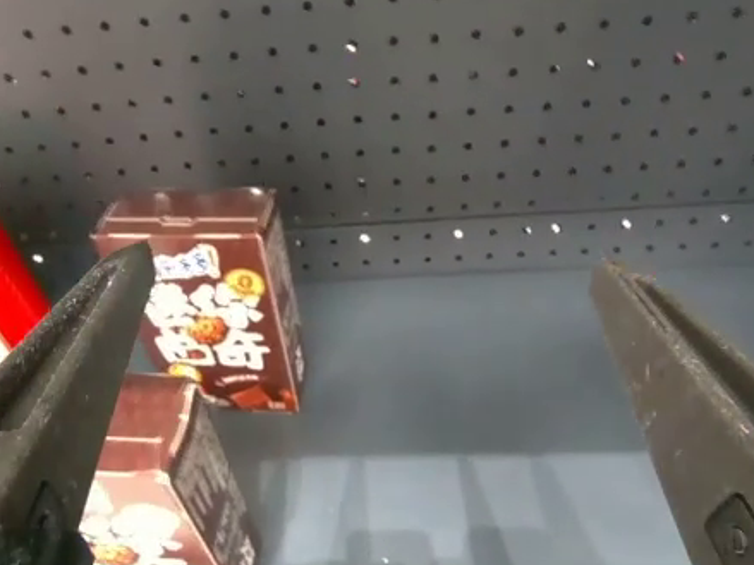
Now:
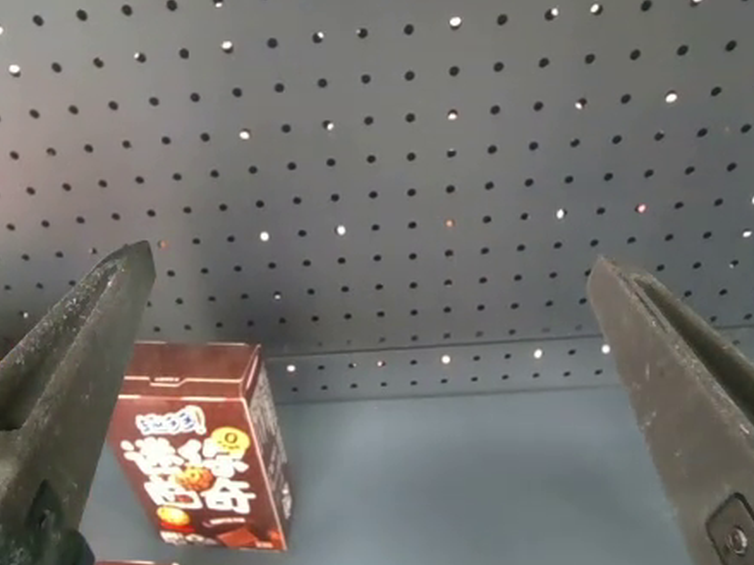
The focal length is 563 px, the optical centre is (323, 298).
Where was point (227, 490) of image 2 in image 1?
[240, 343]
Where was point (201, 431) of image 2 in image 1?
[215, 275]
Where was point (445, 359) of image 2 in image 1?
[459, 234]
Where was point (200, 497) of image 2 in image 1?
[212, 351]
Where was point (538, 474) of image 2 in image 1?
[552, 345]
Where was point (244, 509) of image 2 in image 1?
[258, 364]
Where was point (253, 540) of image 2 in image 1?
[266, 399]
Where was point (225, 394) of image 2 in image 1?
[241, 231]
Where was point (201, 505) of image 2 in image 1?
[214, 361]
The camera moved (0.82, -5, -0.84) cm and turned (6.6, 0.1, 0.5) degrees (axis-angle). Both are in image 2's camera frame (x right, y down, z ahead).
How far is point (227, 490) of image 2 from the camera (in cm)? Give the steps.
Match in image 1: (240, 343)
Lens distortion: small
Without the rotation = (240, 343) rotated by (-6.6, -0.1, -0.5) degrees = (238, 410)
Shift in y = 410 - 490 = -80 px
Pixels from centre = 410 - 298 = 112 px
Depth = (focal length * move down - pixels from centre * move ahead) / shift = (563 * (-5) - 112 * (-0.84)) / (-80) = (-2815 - (-94.08)) / (-80) = -2720.92 / (-80) = 34.0 cm
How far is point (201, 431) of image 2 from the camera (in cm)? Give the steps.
Match in image 1: (215, 275)
Lens distortion: small
Without the rotation = (215, 275) rotated by (-6.6, -0.1, -0.5) degrees = (214, 341)
Shift in y = 341 - 431 = -90 px
Pixels from centre = 341 - 298 = 43 px
Depth = (focal length * move down - pixels from centre * move ahead) / shift = (563 * (-5) - 43 * (-0.84)) / (-90) = (-2815 - (-36.12)) / (-90) = -2778.88 / (-90) = 30.9 cm
